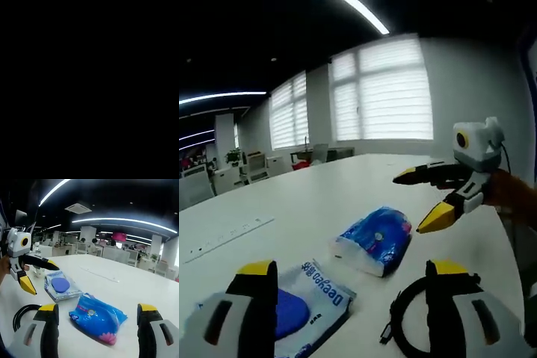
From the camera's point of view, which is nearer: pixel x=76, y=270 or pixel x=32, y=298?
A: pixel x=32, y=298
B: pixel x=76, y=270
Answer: A
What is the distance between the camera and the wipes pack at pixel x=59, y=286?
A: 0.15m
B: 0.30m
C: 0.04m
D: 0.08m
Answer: B
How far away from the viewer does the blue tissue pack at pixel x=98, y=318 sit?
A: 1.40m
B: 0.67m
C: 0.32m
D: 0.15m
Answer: D
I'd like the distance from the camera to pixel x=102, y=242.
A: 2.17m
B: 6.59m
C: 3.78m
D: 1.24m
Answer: C
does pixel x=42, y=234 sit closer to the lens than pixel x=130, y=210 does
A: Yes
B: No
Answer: B
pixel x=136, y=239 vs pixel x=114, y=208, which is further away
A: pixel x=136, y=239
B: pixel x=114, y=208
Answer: A
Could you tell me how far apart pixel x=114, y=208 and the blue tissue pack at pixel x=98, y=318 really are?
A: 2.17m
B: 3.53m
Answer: B
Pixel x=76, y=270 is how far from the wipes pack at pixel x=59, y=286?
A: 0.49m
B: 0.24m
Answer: B
